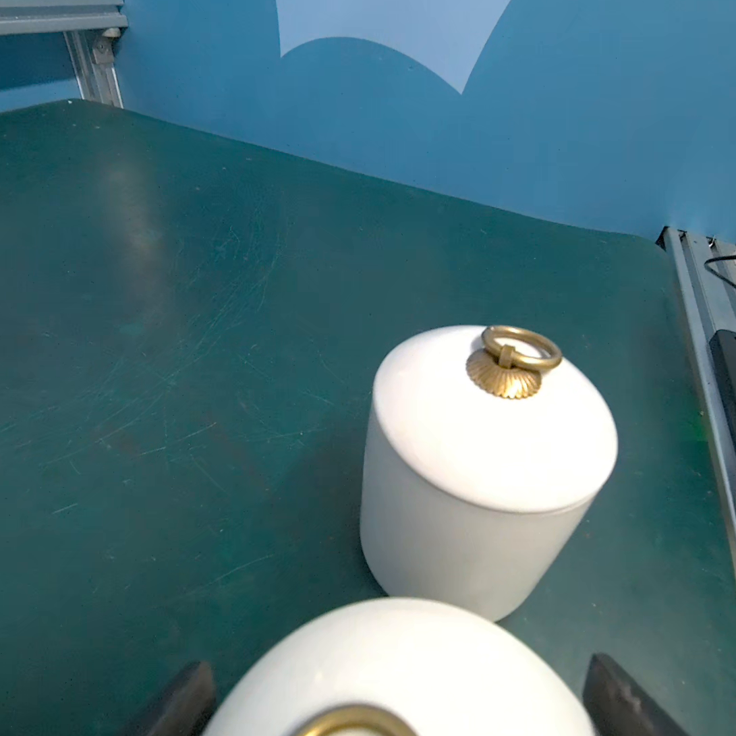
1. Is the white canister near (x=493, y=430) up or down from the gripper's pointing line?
Up.
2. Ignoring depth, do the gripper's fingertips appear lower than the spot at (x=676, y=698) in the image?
No.
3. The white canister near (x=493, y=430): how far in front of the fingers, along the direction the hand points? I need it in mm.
45 millimetres.
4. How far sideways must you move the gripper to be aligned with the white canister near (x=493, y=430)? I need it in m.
Right: 0.026 metres.
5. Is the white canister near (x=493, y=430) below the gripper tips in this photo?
No.
